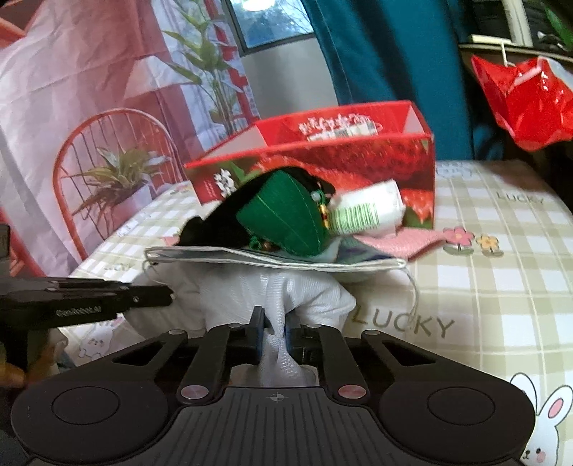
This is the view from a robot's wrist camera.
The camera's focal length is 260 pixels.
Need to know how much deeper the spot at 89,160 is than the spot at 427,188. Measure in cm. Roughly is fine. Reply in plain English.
How much farther the spot at 89,160 is than the spot at 427,188 from the camera: 30 cm.

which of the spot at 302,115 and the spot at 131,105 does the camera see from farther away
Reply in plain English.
Between the spot at 131,105 and the spot at 302,115, the one that lies farther from the camera is the spot at 131,105.

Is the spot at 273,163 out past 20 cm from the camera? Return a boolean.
true

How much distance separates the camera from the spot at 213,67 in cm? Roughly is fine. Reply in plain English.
As far as I can tell, the spot at 213,67 is 82 cm from the camera.

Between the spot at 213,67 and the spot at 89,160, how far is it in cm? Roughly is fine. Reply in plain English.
The spot at 89,160 and the spot at 213,67 are 60 cm apart.

